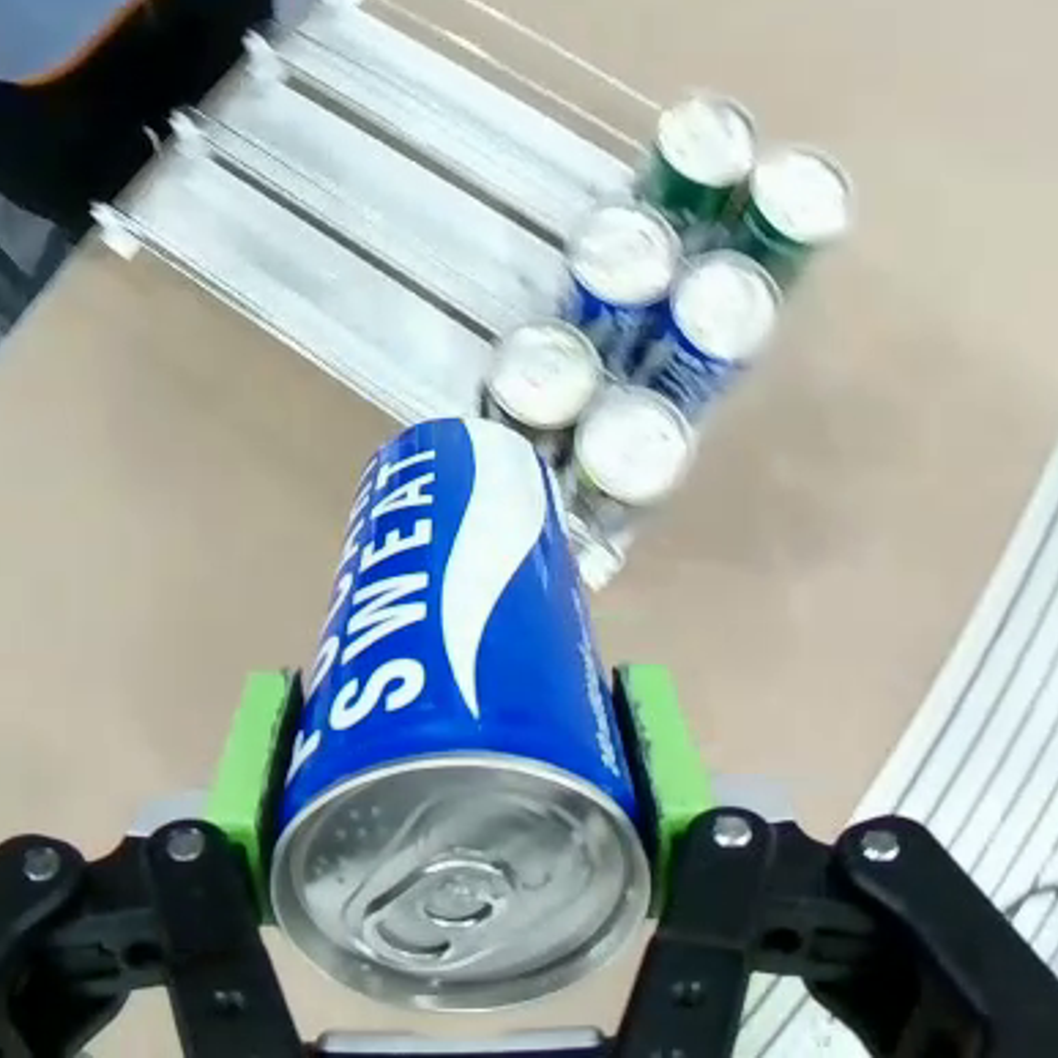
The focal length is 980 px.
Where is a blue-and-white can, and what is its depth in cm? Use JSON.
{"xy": [463, 859], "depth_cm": 11.1}
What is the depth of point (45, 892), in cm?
9.1
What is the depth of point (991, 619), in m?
0.663
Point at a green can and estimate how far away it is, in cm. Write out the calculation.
Location: (796, 211)
Opposite edges: (755, 176), (825, 245)
Apparent size = √((825 − 755)² + (245 − 176)²) = 98 px
True size ≈ 4.7 cm
Distance = focal length × true size ÷ apparent size = 980 × 4.7 ÷ 98 = 47.0 cm
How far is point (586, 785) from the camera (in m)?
0.110
